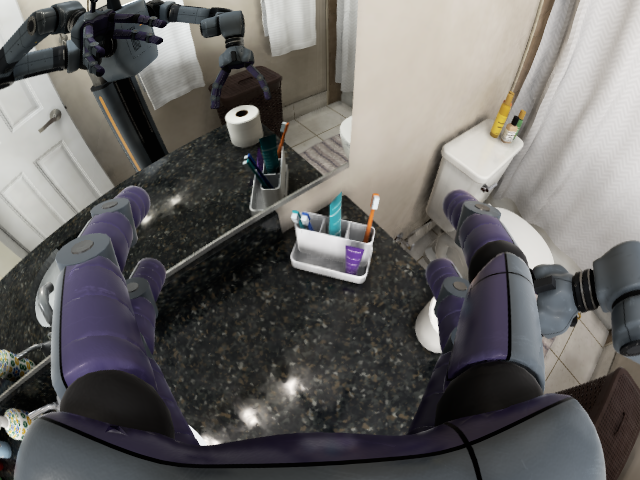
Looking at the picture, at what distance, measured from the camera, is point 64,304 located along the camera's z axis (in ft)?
0.162

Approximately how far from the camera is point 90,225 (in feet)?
0.285

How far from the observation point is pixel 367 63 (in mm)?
486

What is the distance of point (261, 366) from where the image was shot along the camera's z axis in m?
0.535

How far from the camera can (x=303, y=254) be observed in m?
0.669

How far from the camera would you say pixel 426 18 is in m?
0.473

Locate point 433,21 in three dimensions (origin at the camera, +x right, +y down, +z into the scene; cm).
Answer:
(25.3, -48.8, 49.0)

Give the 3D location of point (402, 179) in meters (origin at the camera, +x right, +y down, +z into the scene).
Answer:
(0.280, -0.205, 0.952)

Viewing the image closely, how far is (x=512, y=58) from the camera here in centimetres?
85.7

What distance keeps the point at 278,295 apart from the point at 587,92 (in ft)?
5.087

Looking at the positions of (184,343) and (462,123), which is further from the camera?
(462,123)

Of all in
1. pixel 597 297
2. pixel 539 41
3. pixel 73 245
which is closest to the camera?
pixel 73 245

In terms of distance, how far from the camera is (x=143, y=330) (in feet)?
0.346

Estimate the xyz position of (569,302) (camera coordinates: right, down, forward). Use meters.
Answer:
(0.342, 0.086, 0.291)

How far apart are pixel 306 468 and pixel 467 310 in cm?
5.8

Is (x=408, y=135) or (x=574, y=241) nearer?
(x=408, y=135)

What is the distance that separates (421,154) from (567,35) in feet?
3.099

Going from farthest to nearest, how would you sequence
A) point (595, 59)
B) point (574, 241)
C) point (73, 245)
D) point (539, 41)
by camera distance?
point (574, 241)
point (539, 41)
point (595, 59)
point (73, 245)

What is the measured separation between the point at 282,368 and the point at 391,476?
1.850 ft

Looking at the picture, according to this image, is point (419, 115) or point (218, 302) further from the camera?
point (419, 115)

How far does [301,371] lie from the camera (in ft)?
1.738

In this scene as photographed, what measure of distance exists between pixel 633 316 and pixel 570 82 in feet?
4.394

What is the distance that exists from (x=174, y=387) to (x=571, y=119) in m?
1.828
